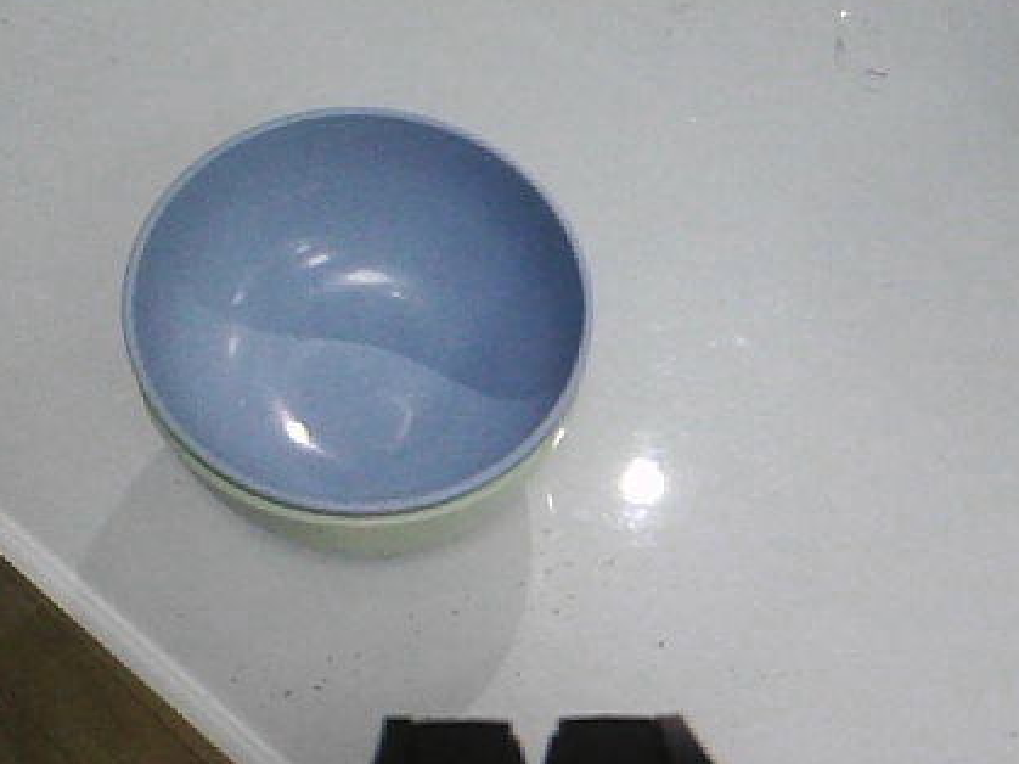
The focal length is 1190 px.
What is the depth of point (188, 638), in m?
0.367
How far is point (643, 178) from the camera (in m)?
0.488
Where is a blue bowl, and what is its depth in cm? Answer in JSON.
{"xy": [356, 307], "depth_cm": 40.7}
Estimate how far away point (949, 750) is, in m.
0.365
